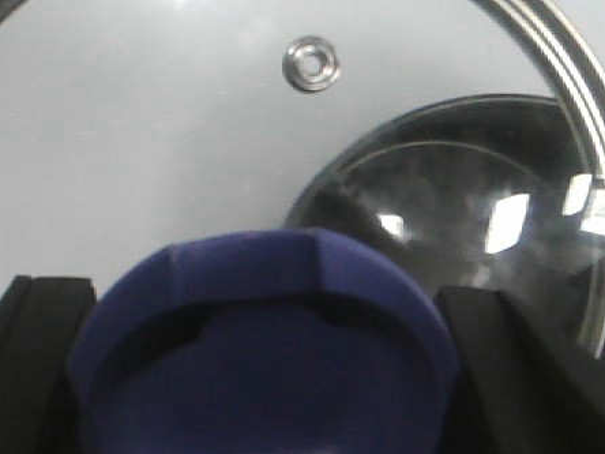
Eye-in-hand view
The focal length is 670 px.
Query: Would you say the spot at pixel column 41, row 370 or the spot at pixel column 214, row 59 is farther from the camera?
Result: spot at pixel column 214, row 59
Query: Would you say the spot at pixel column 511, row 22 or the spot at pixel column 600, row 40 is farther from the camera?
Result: spot at pixel column 600, row 40
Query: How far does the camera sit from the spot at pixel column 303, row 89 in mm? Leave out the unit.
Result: 314
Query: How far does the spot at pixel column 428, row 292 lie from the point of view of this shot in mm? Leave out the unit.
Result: 278
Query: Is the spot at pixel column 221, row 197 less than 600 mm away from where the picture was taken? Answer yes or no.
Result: Yes.
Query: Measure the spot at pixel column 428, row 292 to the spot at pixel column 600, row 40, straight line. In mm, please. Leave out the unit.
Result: 149
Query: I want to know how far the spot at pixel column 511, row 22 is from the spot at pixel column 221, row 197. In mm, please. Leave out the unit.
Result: 171
